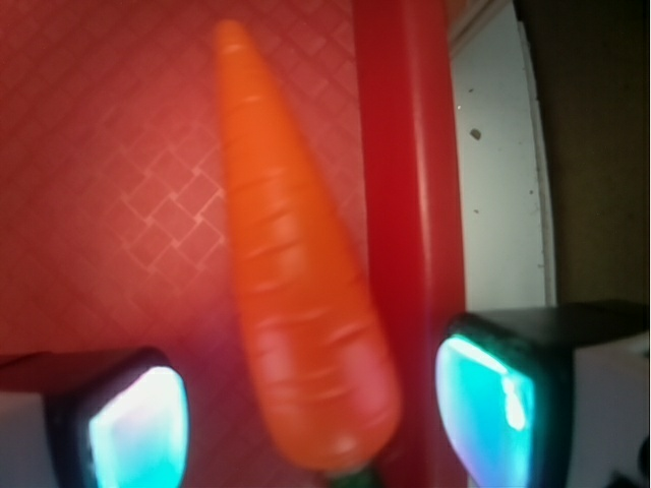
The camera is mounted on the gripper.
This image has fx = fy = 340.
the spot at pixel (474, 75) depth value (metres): 0.098
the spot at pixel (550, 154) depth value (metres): 0.099
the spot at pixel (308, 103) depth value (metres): 0.089
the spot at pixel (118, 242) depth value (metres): 0.082
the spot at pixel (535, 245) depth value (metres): 0.099
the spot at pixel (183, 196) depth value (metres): 0.085
